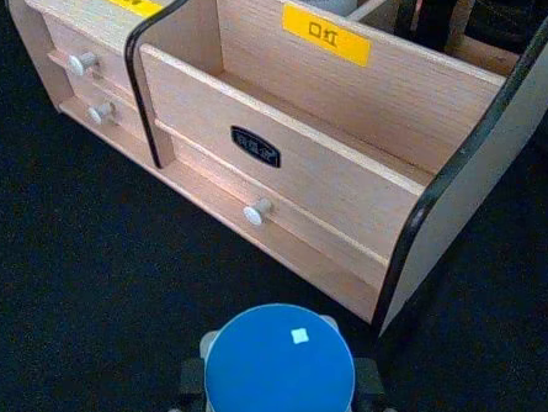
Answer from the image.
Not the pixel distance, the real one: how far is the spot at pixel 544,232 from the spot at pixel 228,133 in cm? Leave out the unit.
18.4

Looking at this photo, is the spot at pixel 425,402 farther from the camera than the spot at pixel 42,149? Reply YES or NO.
NO.

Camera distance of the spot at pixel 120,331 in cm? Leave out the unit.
24.2

